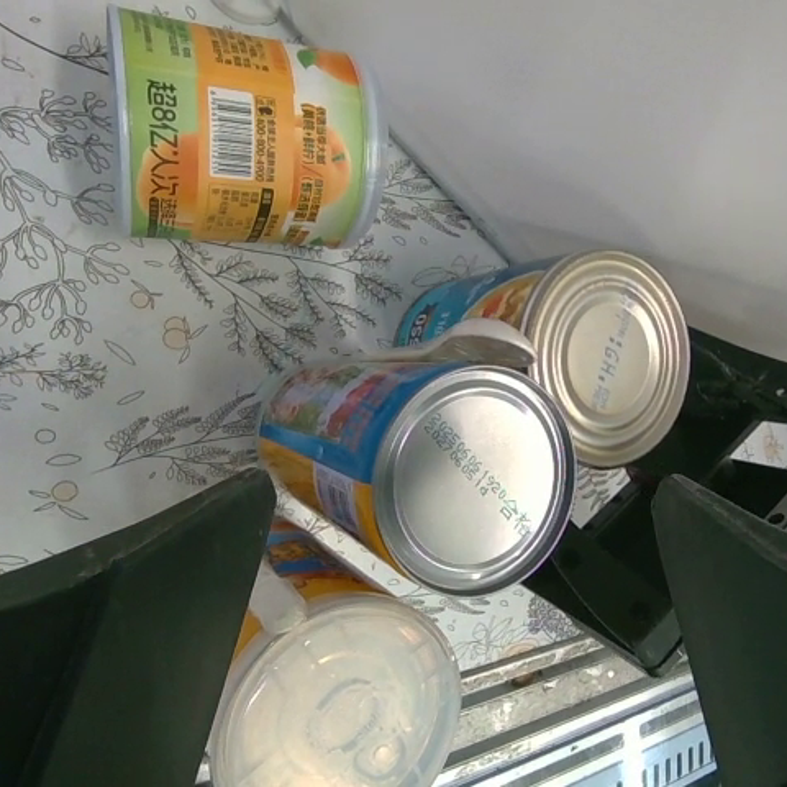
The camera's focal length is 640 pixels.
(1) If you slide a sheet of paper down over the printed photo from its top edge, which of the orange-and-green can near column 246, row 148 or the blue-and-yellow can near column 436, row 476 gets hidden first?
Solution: the orange-and-green can
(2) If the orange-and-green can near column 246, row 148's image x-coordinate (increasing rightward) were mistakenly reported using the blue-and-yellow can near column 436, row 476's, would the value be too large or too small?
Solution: too large
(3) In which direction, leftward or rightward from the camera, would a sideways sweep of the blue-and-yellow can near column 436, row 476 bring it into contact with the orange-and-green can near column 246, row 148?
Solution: leftward
